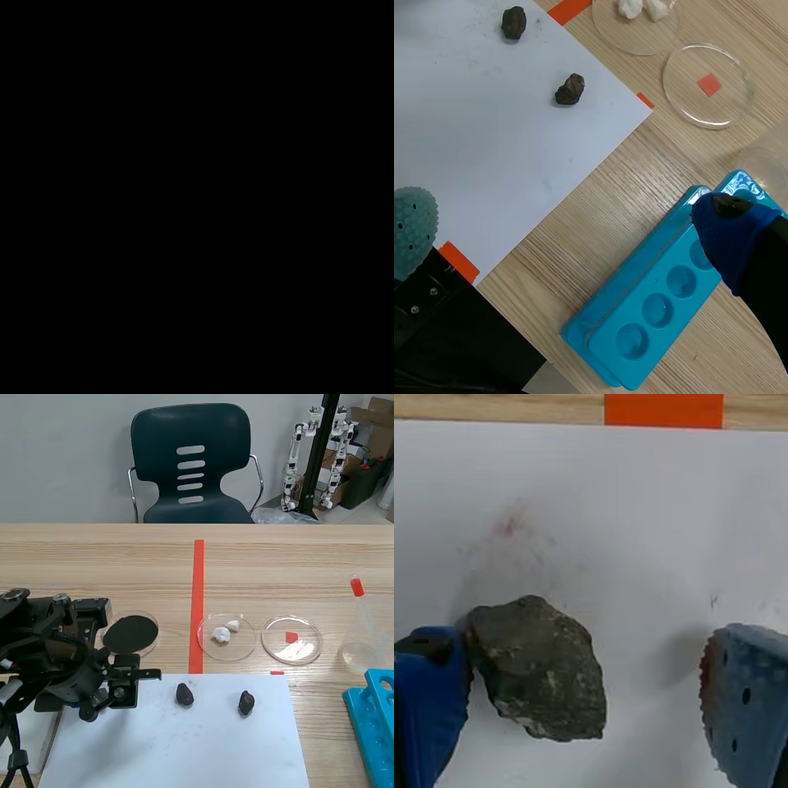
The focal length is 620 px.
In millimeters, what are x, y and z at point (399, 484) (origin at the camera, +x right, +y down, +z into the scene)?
(-33, -18, 105)

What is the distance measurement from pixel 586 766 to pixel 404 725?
4.3cm

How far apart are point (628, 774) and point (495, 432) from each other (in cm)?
7.4

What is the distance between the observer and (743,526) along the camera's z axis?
116 mm

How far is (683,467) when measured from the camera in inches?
4.37

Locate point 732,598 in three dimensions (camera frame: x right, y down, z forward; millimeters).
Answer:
(26, 2, 120)

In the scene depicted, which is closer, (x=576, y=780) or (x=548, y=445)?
(x=548, y=445)

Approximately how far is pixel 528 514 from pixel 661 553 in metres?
0.025

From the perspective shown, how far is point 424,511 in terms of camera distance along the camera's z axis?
10.7 cm

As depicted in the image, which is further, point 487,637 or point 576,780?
point 576,780

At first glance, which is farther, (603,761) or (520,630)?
(603,761)

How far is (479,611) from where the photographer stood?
11.0cm

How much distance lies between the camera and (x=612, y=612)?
0.118 m

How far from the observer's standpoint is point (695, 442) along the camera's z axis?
11.0 cm

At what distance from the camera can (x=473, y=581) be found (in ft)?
0.368

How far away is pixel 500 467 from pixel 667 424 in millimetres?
29

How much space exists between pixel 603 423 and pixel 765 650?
0.048m

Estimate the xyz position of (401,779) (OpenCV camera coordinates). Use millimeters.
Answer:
(-34, 34, 105)

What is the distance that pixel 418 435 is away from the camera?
10.3 cm

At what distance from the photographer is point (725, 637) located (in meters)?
0.123

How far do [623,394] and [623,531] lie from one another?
0.023 m
